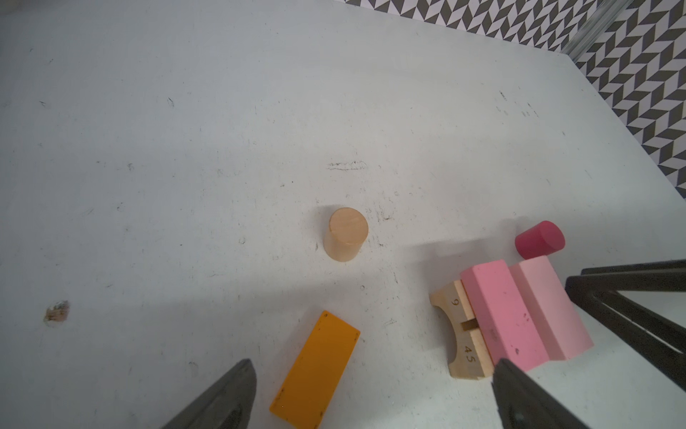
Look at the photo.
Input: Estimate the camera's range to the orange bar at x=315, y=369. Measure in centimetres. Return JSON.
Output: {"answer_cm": 14.3}
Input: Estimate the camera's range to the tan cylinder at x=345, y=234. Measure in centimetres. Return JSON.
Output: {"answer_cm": 17.0}
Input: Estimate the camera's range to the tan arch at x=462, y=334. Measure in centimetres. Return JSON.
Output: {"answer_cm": 16.3}
